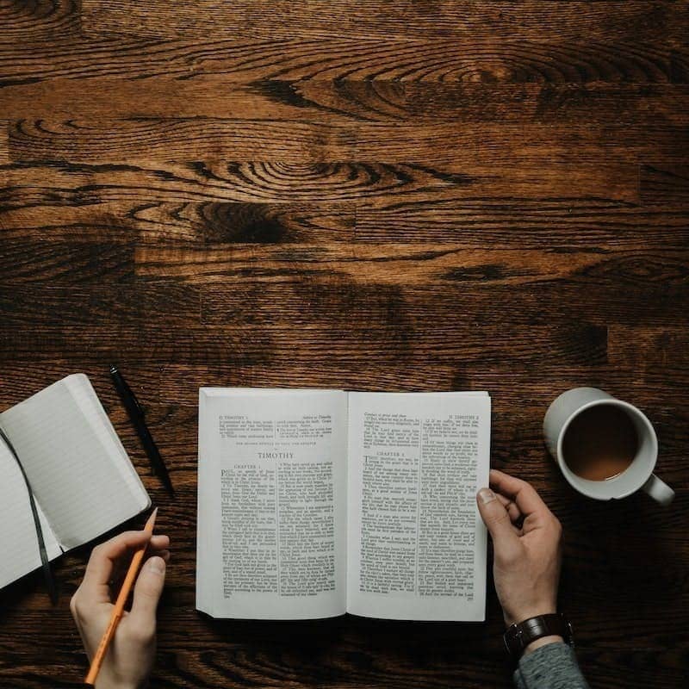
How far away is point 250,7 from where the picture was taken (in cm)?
88

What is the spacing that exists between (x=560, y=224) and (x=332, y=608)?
609 millimetres

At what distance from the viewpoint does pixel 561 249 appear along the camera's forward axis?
0.87m

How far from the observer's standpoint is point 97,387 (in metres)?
0.86

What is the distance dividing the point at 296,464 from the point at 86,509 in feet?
0.94

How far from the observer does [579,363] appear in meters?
0.86

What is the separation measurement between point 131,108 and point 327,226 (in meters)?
0.32

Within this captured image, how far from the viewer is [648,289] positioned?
871 millimetres

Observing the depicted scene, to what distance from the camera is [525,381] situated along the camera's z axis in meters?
0.86

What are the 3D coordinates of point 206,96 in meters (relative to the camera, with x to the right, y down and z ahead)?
(-0.19, -0.35, 0.87)

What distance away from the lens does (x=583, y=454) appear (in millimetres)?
788

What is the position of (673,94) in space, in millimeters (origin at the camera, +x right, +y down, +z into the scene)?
(466, -354, 883)

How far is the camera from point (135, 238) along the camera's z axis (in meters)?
0.87

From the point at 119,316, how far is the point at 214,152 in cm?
26

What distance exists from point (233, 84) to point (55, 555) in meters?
0.69

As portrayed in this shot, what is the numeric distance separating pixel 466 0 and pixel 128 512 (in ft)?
2.78

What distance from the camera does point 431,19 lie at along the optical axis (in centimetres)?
88

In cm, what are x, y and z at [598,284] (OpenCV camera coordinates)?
(35, -8, 87)
